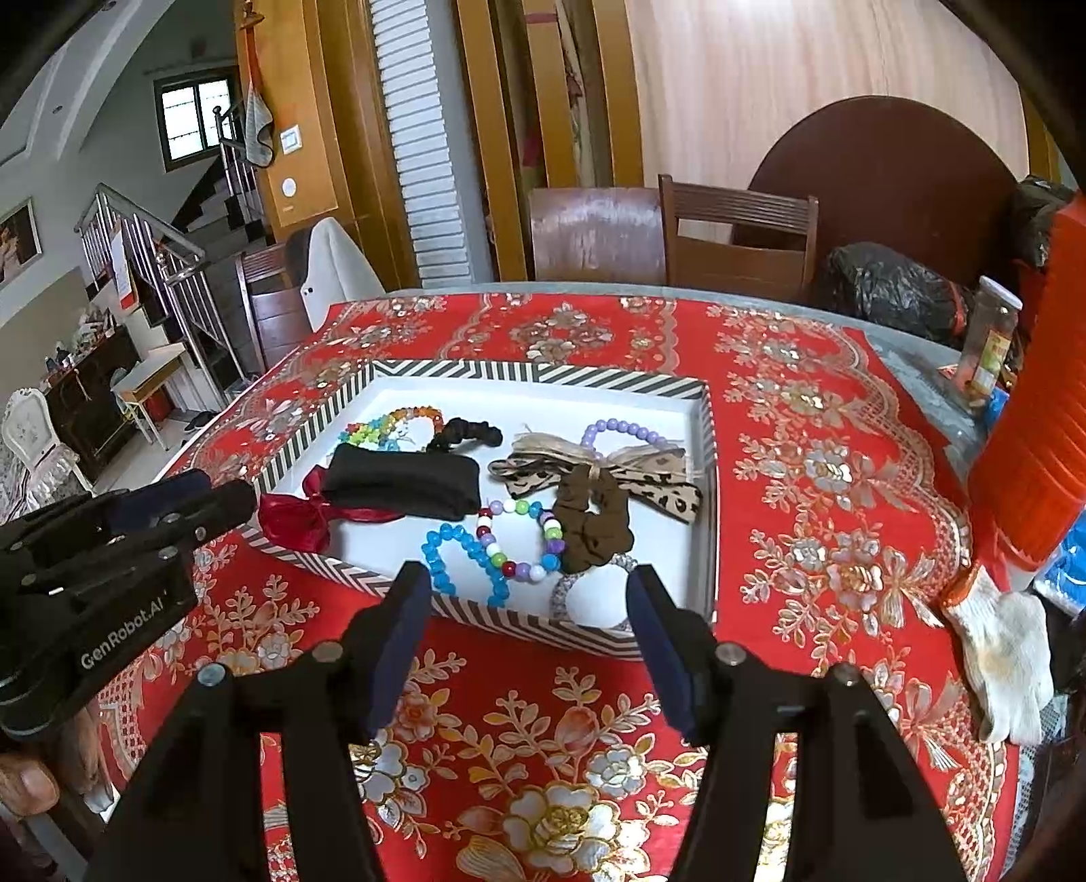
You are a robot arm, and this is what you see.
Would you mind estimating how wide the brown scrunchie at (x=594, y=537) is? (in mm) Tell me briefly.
Close to 42 mm.
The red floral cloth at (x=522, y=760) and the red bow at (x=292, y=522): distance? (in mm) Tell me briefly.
Best guess: 193 mm.
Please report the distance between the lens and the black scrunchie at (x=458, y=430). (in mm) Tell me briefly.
Roughly 326 mm.
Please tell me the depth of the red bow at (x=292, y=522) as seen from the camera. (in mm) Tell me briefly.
Around 233 mm.
